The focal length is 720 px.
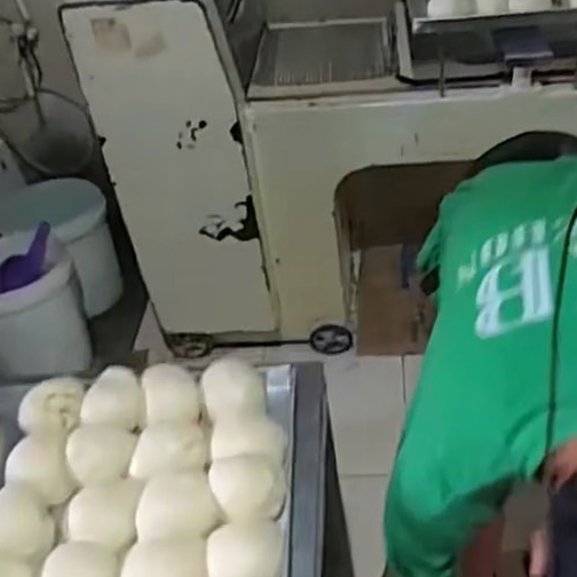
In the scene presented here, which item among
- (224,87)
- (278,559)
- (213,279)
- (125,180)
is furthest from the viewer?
(213,279)

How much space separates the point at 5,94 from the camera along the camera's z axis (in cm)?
241.5

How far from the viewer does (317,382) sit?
0.906 metres

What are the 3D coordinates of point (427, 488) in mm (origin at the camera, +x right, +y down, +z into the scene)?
(139, 198, 719)

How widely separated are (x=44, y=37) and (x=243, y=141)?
3.362 ft

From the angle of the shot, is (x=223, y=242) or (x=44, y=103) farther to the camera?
(x=44, y=103)

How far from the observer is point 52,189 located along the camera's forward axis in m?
2.561

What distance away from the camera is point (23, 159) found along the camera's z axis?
2.509 meters

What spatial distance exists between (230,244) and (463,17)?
0.797 m

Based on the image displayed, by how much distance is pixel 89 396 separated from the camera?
2.874ft

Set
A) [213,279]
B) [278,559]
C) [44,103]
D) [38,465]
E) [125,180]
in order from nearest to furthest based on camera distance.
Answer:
[278,559]
[38,465]
[125,180]
[213,279]
[44,103]

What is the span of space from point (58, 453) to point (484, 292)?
49.9cm

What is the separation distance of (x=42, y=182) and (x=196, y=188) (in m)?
1.037

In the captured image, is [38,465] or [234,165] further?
[234,165]

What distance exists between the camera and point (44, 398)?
2.928ft

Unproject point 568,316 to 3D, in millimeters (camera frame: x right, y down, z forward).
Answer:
(266, 27, 672)

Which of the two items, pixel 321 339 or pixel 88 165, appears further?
pixel 88 165

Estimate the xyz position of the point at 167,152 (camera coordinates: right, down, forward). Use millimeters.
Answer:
(-277, -313, 1674)

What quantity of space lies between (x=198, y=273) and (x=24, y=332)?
58.3 cm

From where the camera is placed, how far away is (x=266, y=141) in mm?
1743

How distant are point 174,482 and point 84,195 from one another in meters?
1.985

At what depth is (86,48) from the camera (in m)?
1.533

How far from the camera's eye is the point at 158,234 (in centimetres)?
183.3
